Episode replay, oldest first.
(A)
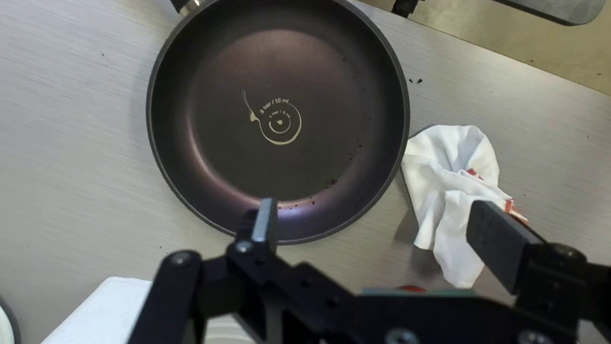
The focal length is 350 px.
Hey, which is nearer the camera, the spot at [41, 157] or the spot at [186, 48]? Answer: spot at [186, 48]
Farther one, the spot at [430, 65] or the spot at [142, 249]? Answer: spot at [142, 249]
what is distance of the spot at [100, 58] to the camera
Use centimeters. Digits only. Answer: 47.1
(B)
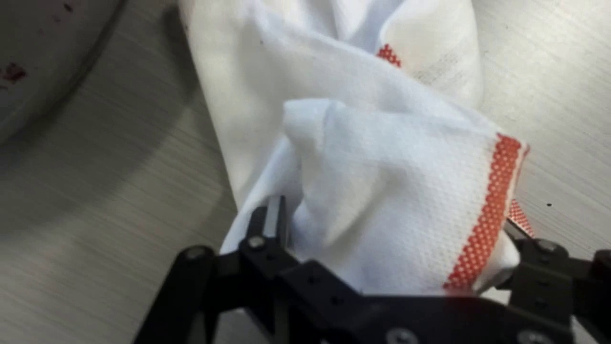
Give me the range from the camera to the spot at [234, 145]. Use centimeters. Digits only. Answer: 16.6
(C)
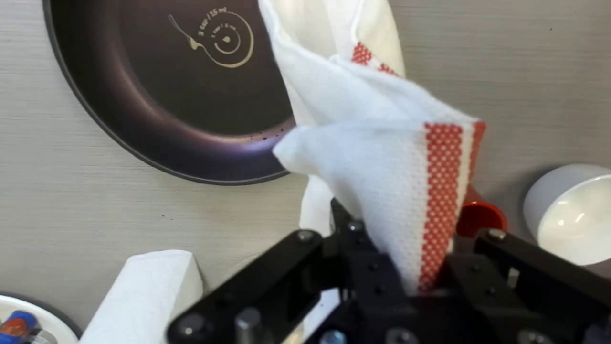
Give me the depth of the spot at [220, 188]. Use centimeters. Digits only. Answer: 47.5
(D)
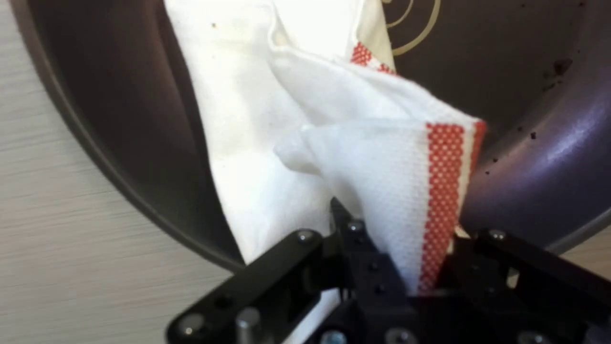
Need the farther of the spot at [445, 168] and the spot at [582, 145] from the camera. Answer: spot at [582, 145]
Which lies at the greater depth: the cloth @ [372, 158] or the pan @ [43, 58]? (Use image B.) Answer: pan
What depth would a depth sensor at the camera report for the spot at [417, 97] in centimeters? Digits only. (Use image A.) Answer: 47.2
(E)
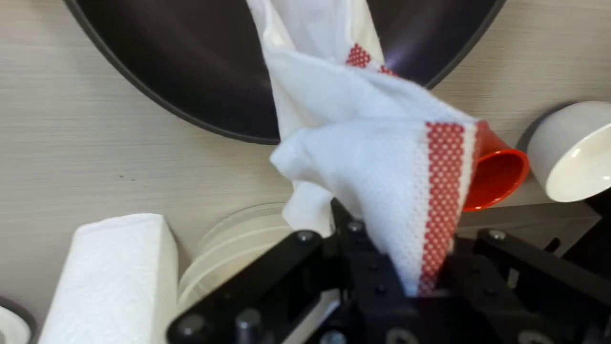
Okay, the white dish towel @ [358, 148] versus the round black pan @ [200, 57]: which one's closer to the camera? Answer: white dish towel
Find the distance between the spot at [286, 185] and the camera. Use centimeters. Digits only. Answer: 43.2
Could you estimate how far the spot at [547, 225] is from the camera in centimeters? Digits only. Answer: 61.0
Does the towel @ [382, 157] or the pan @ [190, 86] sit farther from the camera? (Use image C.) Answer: pan
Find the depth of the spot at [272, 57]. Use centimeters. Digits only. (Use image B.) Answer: 14.1
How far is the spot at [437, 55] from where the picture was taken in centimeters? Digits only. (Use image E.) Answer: 29.9
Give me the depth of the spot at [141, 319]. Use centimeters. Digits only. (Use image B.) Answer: 19.2
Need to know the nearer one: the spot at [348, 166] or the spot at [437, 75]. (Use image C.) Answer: spot at [348, 166]
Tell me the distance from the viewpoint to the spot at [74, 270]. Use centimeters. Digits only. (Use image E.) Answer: 34.9
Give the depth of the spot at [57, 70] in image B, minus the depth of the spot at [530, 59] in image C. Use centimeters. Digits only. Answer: -23.4
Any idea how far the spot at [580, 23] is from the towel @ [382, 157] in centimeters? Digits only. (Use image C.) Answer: 41.9
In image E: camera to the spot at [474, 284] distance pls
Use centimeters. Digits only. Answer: 9.3
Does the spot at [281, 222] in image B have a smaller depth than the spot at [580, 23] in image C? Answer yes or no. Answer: yes
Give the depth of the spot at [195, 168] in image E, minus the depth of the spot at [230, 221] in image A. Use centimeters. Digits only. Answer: -9.0
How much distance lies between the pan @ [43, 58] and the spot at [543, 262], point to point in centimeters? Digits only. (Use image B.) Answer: 22.1
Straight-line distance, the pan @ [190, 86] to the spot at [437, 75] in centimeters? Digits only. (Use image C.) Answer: 28.8
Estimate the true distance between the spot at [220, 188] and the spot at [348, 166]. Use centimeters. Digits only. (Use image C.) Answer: 38.0
